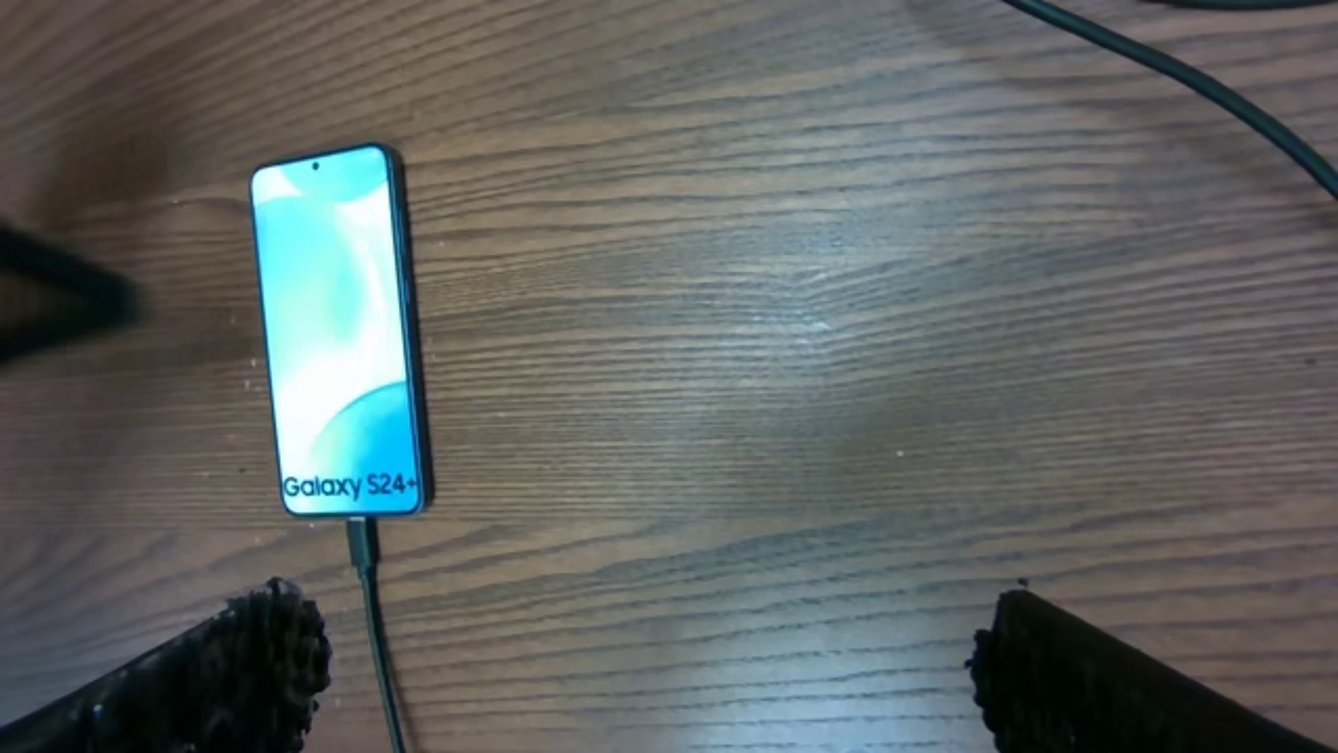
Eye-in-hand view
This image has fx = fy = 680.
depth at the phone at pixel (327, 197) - 0.291 metres
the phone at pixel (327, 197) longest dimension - 0.157 metres
